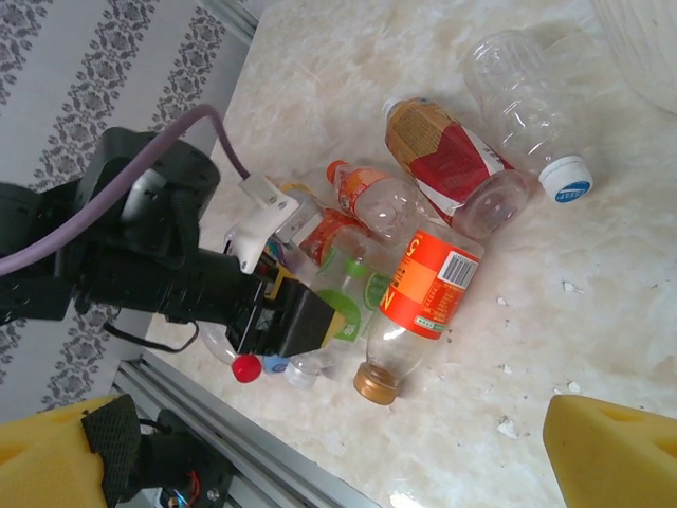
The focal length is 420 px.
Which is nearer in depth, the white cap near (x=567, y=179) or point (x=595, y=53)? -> The white cap near (x=567, y=179).
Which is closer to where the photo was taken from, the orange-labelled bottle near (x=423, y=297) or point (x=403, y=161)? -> The orange-labelled bottle near (x=423, y=297).
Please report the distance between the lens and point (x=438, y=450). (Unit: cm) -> 33.7cm.
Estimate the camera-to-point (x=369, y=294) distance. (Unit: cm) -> 38.4cm.
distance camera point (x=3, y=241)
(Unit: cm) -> 22.2cm.
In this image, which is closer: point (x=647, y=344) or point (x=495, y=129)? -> Point (x=647, y=344).
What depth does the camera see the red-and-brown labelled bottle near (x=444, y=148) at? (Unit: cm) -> 34.4cm.
